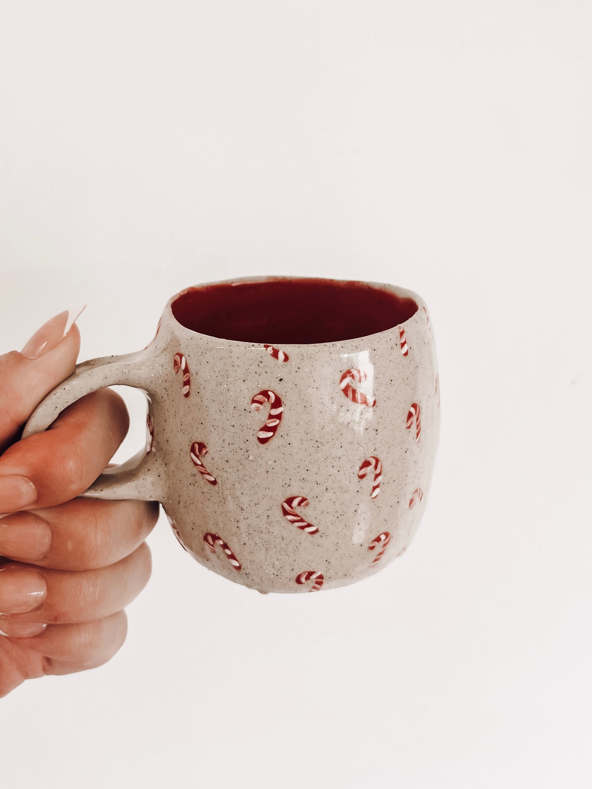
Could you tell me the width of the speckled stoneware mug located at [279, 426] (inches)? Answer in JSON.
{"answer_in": 3.4}
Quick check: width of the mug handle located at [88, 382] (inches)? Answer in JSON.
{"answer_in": 1.5}
